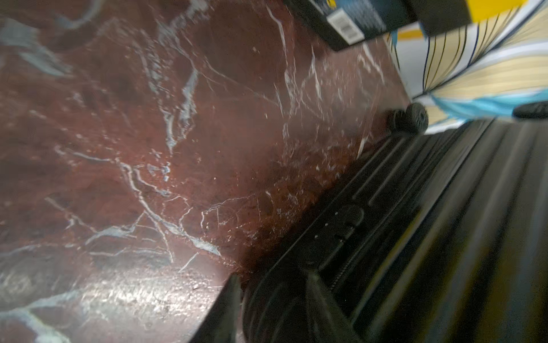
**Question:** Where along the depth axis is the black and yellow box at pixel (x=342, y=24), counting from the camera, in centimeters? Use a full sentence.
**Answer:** Relative to the camera, the black and yellow box at pixel (x=342, y=24) sits at a depth of 19.6 centimeters.

